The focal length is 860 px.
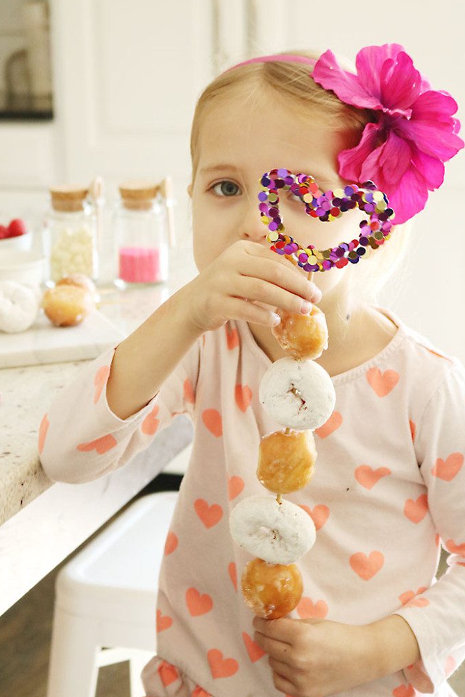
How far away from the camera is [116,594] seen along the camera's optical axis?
1176 mm

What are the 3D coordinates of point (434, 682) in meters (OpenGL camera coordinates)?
(0.21, -0.34, -0.87)

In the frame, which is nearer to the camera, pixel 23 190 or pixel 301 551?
pixel 301 551

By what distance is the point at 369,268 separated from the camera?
3.26 ft

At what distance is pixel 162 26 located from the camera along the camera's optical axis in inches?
104

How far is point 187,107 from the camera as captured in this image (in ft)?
8.83

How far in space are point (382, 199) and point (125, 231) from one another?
37.9 inches

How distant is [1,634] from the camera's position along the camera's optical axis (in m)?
2.12

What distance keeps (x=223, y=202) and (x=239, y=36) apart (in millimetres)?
1884

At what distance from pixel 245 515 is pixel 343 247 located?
0.25 metres

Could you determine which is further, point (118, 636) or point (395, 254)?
point (118, 636)

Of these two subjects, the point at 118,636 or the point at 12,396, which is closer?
the point at 12,396

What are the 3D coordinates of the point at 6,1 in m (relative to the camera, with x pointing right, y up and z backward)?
(-0.76, 1.16, -2.87)

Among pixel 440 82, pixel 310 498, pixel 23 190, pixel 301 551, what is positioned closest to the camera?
pixel 301 551

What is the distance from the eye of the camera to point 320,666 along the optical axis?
82 centimetres

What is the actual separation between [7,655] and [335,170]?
1.65m

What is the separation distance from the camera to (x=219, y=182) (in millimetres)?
849

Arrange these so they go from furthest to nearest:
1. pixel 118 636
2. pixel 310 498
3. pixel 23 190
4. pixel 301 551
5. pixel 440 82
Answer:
1. pixel 23 190
2. pixel 440 82
3. pixel 118 636
4. pixel 310 498
5. pixel 301 551

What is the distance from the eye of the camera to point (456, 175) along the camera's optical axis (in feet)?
8.14

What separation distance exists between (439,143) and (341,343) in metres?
0.25

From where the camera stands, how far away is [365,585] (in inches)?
36.2

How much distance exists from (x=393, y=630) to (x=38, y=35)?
99.1 inches

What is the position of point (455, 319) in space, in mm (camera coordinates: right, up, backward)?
(681, 89, -2616)
